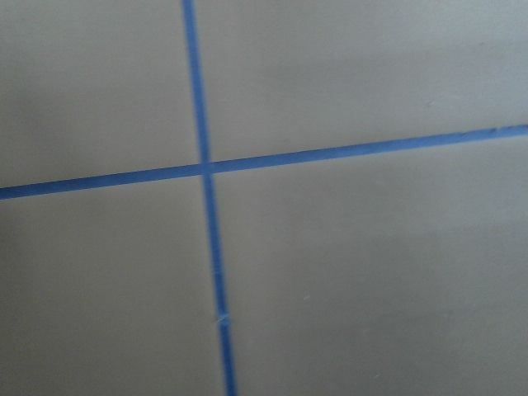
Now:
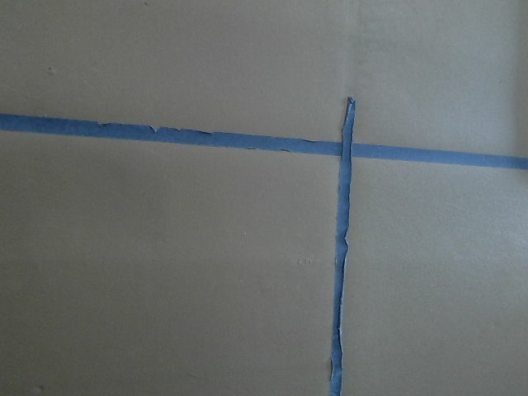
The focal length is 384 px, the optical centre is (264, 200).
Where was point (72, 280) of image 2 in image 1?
[454, 240]
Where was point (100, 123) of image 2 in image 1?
[457, 132]
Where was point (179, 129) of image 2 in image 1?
[507, 126]
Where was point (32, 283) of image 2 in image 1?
[432, 245]
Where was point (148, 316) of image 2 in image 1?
[504, 259]
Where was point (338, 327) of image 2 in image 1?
out of view
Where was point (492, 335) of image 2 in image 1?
out of view
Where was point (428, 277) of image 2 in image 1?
out of view
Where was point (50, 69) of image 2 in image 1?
[423, 103]
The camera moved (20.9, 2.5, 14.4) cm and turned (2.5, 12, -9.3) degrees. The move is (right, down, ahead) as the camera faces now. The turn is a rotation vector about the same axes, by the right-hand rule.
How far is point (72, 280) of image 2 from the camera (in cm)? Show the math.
In image 1: (454, 240)
Lens distortion: small
Corrected for the turn = (454, 240) rotated by (-2.5, -12, 9.3) degrees = (354, 275)
Shift in x = 354 - 72 = 282 px
Pixels from centre = 354 - 264 = 90 px
Depth = (focal length * move right - pixels from centre * move ahead) / shift = (384 * 20.9 - 90 * 14.4) / 282 = (8025.6 - 1296) / 282 = 6729.6 / 282 = 23.9 cm
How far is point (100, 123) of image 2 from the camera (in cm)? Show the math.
In image 1: (457, 132)
Lens distortion: small
Corrected for the turn = (457, 132) rotated by (-2.5, -12, 9.3) degrees = (370, 177)
Shift in x = 370 - 100 = 270 px
Pixels from centre = 370 - 264 = 106 px
Depth = (focal length * move right - pixels from centre * move ahead) / shift = (384 * 20.9 - 106 * 14.4) / 270 = (8025.6 - 1526.4) / 270 = 6499.2 / 270 = 24.1 cm
